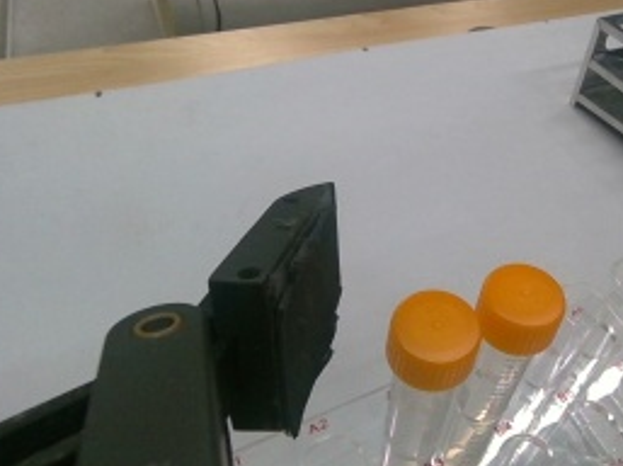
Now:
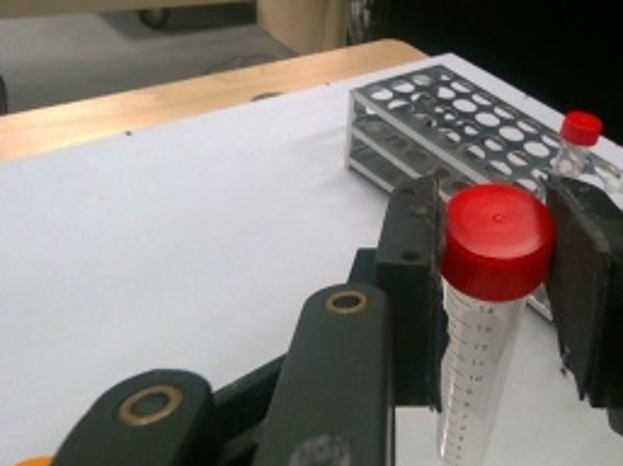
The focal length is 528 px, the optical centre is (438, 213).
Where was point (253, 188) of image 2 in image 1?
[481, 113]
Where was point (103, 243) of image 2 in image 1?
[350, 146]
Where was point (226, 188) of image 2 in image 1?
[456, 110]
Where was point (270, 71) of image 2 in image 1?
[483, 6]
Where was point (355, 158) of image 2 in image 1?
[585, 95]
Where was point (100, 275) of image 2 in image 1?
[350, 173]
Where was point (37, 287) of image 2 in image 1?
[300, 176]
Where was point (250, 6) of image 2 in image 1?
out of view
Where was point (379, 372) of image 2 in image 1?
on the gripper
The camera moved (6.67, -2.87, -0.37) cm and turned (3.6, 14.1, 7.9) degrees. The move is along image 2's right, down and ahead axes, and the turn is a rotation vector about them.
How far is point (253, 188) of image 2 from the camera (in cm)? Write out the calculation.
Match in image 1: (481, 113)
Lens distortion: small
Corrected for the turn = (481, 113) rotated by (-3.6, -14.1, -7.9) degrees = (339, 150)
Disparity in x = 339 - 253 = 86 px
Pixels from centre = 339 - 438 = -99 px
Depth = (focal length × move right - pixels from centre × move ahead) / disparity = (528 × 6.67 - (-99) × (-0.37)) / 86 = (3521.76 - 36.63) / 86 = 3485.13 / 86 = 40.5 cm
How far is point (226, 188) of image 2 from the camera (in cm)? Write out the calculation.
Match in image 1: (456, 110)
Lens distortion: small
Corrected for the turn = (456, 110) rotated by (-3.6, -14.1, -7.9) degrees = (313, 150)
Disparity in x = 313 - 226 = 87 px
Pixels from centre = 313 - 438 = -125 px
Depth = (focal length × move right - pixels from centre × move ahead) / disparity = (528 × 6.67 - (-125) × (-0.37)) / 87 = (3521.76 - 46.25) / 87 = 3475.51 / 87 = 39.9 cm
